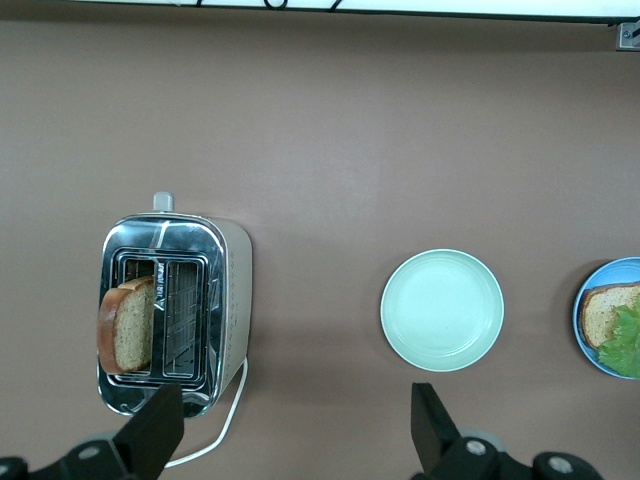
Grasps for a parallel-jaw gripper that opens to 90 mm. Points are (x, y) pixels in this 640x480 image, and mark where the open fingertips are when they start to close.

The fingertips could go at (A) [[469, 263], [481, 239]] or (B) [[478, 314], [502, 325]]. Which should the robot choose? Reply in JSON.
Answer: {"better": "B", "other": "finger_hits_object"}

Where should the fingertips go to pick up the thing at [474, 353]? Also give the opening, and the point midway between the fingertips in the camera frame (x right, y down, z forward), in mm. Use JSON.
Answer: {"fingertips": [[461, 275], [476, 252]], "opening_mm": 44, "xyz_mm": [239, 33, 635]}

